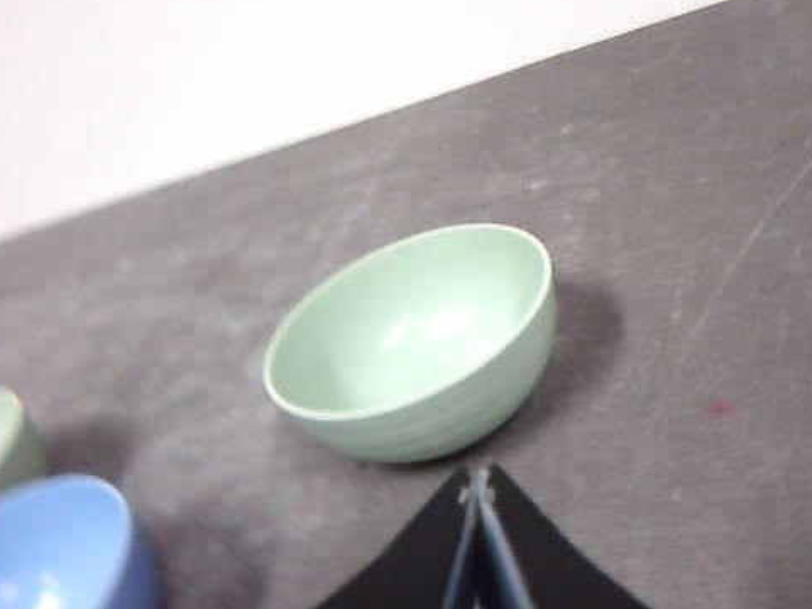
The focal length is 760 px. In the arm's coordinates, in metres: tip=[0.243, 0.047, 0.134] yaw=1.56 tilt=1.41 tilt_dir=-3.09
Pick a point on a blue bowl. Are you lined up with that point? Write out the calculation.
Blue bowl: at (26, 604)
Spot straight below the gripper: below the image
Error right in the image ~ -0.247 m
Error up in the image ~ 0.125 m
Image right, in the arm's axes = (cos(yaw), sin(yaw)) = (cos(1.56), sin(1.56)) = (0.011, 1.000)
Image up, in the arm's axes = (-sin(yaw), cos(yaw)) = (-1.000, 0.011)
Move = error right * image right + error up * image up = -0.247 * (0.011, 1.000) + 0.125 * (-1.000, 0.011) = (-0.128, -0.246) m
Target = tip + move = (0.243, 0.047) + (-0.128, -0.246) = (0.115, -0.199) m
Length of the move = sqrt((-0.128)**2 + (-0.246)**2) = 0.277 m
Lined up (within 0.02 m)? 0.277 >= 0.02, so no
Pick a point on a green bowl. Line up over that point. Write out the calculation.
Green bowl: at (415, 342)
Spot straight below the gripper: below the image
Error right in the image ~ -0.069 m
Error up in the image ~ 0.231 m
Image right, in the arm's axes = (cos(yaw), sin(yaw)) = (cos(1.56), sin(1.56)) = (0.011, 1.000)
Image up, in the arm's axes = (-sin(yaw), cos(yaw)) = (-1.000, 0.011)
Move = error right * image right + error up * image up = -0.069 * (0.011, 1.000) + 0.231 * (-1.000, 0.011) = (-0.232, -0.066) m
Target = tip + move = (0.243, 0.047) + (-0.232, -0.066) = (0.011, -0.019) m
Length of the move = sqrt((-0.232)**2 + (-0.066)**2) = 0.241 m
Lined up before moving (within 0.02 m)? 0.241 >= 0.02, so no
